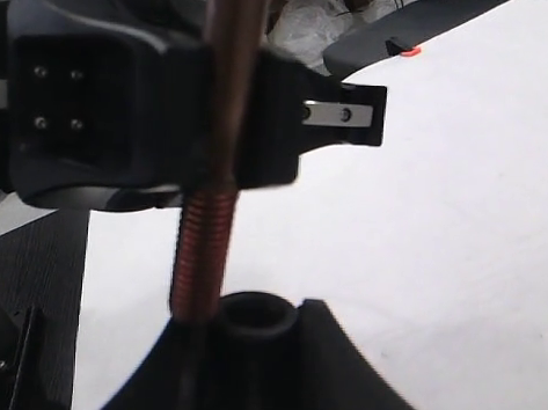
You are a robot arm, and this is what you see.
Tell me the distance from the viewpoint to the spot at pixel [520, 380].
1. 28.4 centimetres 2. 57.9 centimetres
1. 28.4 centimetres
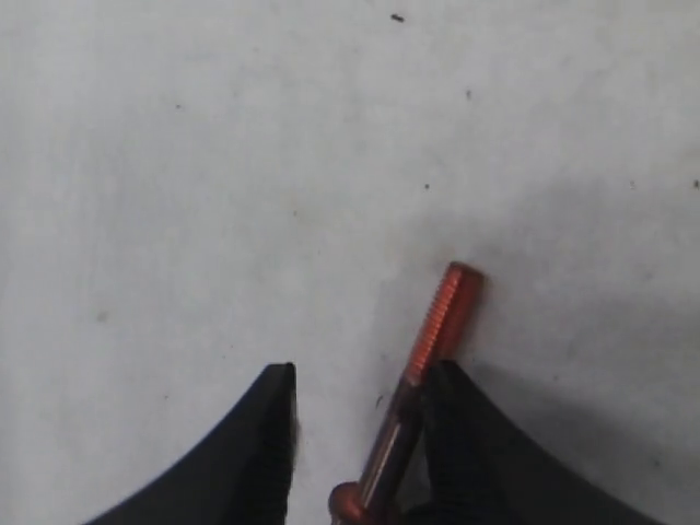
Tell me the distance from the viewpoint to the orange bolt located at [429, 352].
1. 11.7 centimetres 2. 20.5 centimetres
1. 11.7 centimetres
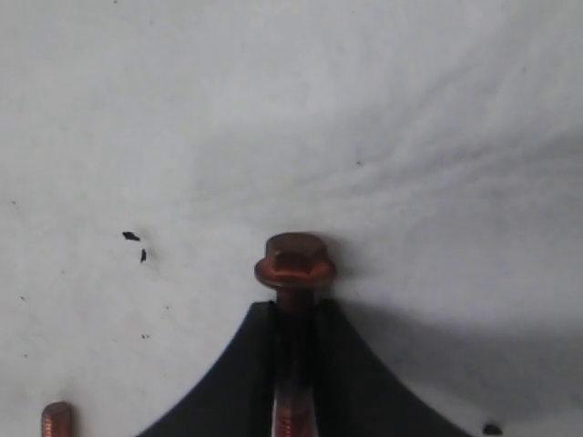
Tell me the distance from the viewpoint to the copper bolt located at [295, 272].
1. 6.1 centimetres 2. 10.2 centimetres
2. 10.2 centimetres
